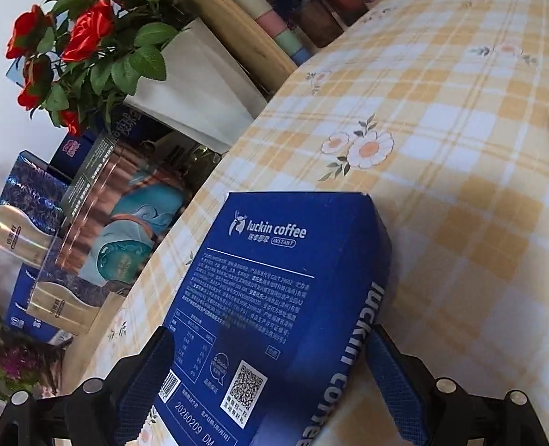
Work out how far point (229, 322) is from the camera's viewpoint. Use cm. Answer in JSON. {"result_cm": 14}
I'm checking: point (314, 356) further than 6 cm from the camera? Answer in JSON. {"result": true}
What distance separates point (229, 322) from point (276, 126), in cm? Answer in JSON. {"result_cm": 25}
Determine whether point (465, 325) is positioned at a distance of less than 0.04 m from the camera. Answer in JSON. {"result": false}
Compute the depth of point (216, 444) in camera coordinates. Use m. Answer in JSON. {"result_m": 0.10}
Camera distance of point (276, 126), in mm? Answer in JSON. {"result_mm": 319}
